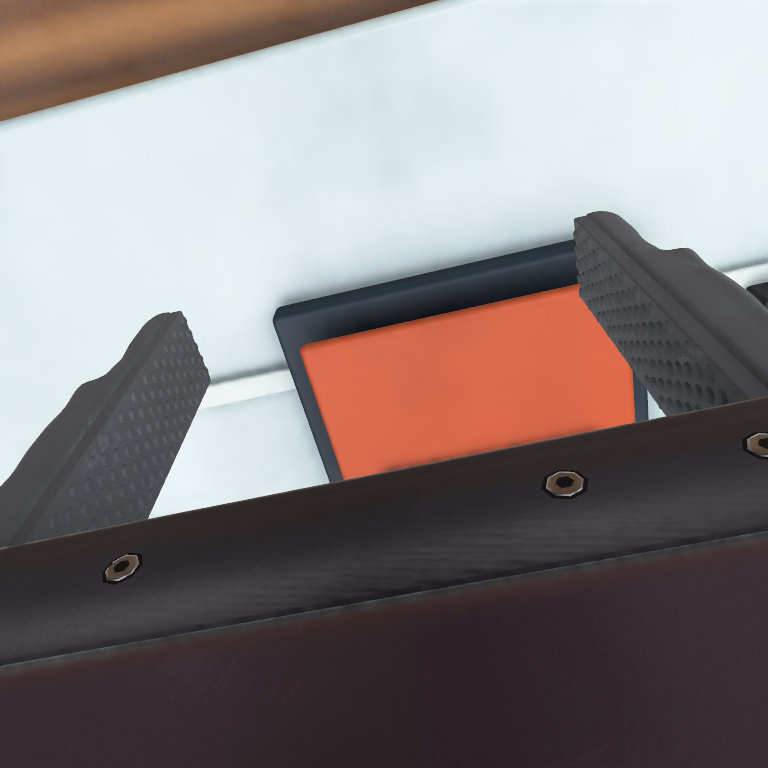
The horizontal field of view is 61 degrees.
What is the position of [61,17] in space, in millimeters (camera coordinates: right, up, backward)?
(-130, 148, -261)

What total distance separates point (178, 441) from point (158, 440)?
0.012m

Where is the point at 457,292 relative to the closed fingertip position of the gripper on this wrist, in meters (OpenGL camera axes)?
(0.032, 0.016, -0.091)

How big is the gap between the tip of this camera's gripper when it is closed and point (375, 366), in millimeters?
88

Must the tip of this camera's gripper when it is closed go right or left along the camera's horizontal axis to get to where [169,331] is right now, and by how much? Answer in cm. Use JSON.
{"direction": "left", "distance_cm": 5.7}

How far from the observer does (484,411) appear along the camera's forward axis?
0.925 feet

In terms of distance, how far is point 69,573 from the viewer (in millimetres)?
75

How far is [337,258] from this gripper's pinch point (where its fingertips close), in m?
0.106

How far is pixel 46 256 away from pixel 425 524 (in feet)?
0.890

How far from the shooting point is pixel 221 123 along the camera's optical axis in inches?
10.05

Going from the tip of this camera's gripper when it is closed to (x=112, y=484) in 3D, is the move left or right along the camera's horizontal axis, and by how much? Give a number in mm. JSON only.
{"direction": "left", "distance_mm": 54}

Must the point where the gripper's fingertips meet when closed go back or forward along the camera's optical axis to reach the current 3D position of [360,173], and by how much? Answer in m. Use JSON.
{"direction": "forward", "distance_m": 0.081}

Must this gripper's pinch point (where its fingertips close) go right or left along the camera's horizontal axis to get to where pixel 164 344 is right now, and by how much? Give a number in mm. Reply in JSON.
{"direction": "left", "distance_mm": 56}

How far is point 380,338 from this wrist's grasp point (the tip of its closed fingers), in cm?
8.0

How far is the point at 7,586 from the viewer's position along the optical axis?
0.076m

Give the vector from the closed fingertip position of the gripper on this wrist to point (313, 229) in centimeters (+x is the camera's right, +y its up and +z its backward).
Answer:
(-2.9, 4.3, -9.2)

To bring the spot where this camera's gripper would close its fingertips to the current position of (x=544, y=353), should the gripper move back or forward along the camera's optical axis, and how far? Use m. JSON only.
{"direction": "forward", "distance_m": 0.084}

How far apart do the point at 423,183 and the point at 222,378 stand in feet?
0.434

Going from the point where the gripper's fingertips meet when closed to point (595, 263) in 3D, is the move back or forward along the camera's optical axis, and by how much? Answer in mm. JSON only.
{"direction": "back", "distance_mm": 25}

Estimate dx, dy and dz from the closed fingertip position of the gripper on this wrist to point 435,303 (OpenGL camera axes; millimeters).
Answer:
(23, 12, -94)
